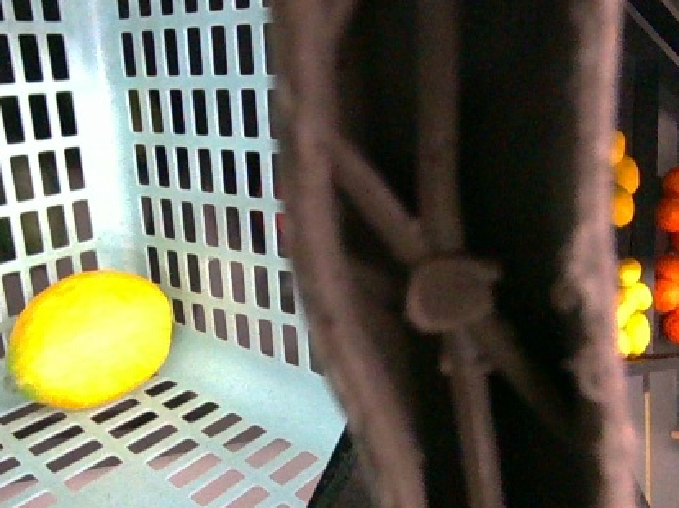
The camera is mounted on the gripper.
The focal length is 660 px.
The z-distance from the camera to the lemon is 29.9 cm.
For the lemon, the width is 7.5 cm.
